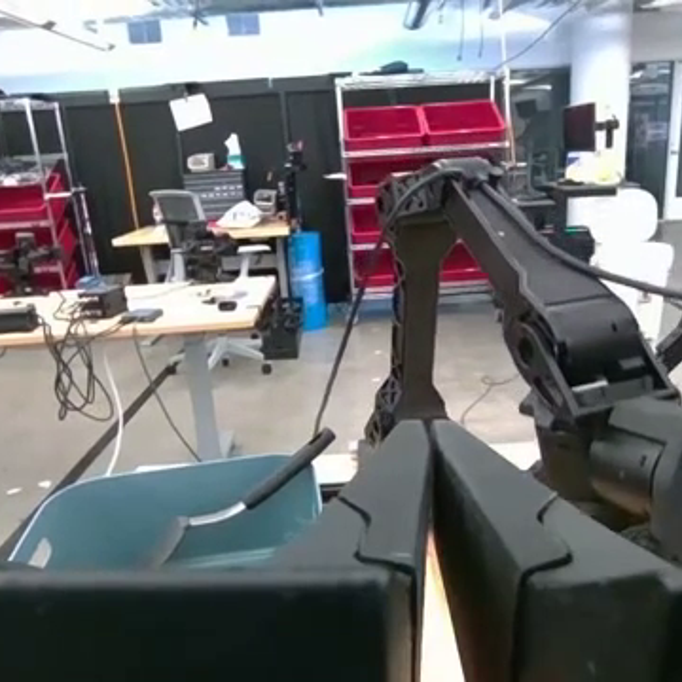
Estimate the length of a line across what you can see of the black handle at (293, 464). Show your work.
True span ≈ 11.7 cm
Opposite edges: (245, 507), (331, 432)
Span in pixels = √((331 - 245)² + (507 - 432)²) = 114 px
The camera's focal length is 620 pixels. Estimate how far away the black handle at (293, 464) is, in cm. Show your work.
Distance from the camera = focal length × true span / span in pixels = 620 × 11.7 / 114 = 63.6 cm
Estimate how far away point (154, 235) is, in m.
4.431
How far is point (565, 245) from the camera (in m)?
3.817
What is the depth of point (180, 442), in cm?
293.3
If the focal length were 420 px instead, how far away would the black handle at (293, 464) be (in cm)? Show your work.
Distance from the camera = focal length × true span / span in pixels = 420 × 11.7 / 114 = 43.1 cm
